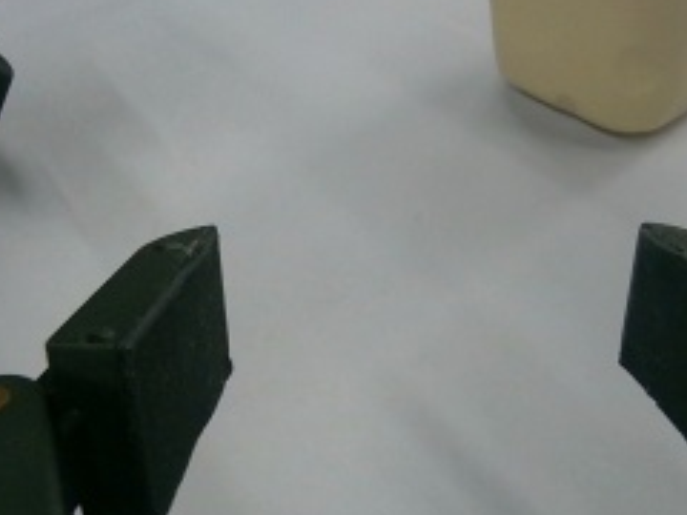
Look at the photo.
### how far away is the cup at (634, 24) from the camera in this shot
(A) 54 mm
(B) 29 mm
(C) 101 mm
(D) 190 mm
D

### How far from the camera would you say the spot at (433, 70) is?
(A) 459 mm
(B) 287 mm
B

### Camera-to-spot at (1, 187) range?
(A) 30 mm
(B) 141 mm
(C) 304 mm
(D) 66 mm
C

### Tell me if the spot at (533, 233) is nearer to the camera than 400 mm.
(A) No
(B) Yes
B

### Find the depth of the spot at (516, 370).
(A) 115 mm
(B) 184 mm
B

### Need depth of the spot at (196, 261) from the camera.
(A) 192 mm
(B) 43 mm
(C) 91 mm
(D) 406 mm
C

### Could you estimate how far the spot at (668, 490) is from the camera?
(A) 153 mm
(B) 101 mm
A

### For this image, determine the depth of the spot at (98, 324).
(A) 120 mm
(B) 47 mm
(C) 191 mm
(D) 75 mm
D

